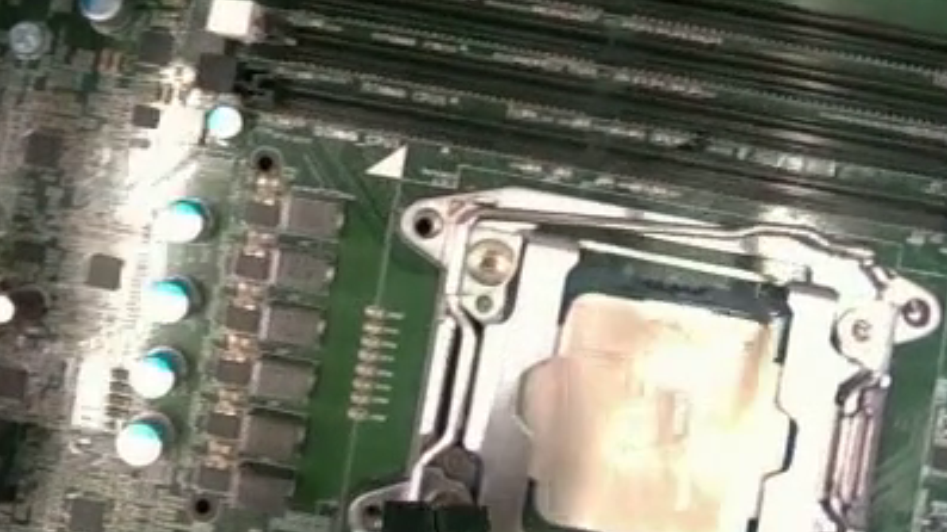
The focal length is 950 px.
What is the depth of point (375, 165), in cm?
18.1
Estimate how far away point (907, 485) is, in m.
0.18
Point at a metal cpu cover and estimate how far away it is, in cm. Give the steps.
Position in the image: (692, 411)
Opposite edges: (428, 372), (874, 441)
Apparent span = sqrt((874 - 428)^2 + (441 - 372)^2) = 451 px
Real span: about 8.3 cm
Distance = focal length * real span / apparent span = 950 * 8.3 / 451 = 17.5 cm
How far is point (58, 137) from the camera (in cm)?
18.2
